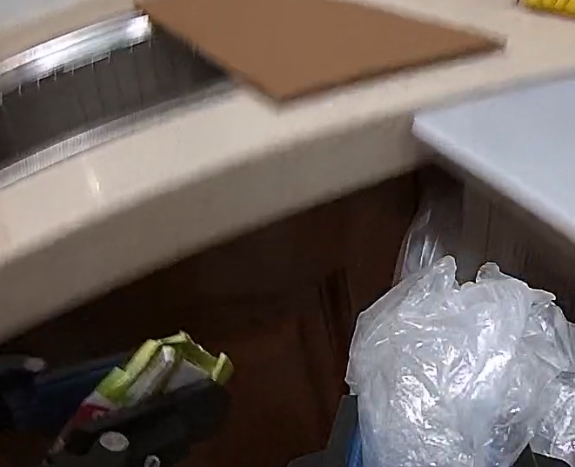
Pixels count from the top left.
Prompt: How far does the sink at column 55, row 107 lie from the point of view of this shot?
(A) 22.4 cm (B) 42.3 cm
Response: B

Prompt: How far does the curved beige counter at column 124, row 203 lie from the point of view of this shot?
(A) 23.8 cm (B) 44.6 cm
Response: A

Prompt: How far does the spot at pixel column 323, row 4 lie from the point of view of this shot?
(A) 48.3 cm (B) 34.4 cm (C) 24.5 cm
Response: A

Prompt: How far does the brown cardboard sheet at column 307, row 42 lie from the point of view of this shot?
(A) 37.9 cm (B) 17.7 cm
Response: A

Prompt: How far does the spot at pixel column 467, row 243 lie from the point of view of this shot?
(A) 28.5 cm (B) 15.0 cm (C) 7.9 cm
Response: A

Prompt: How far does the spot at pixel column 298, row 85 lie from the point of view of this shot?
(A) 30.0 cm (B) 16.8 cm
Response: A

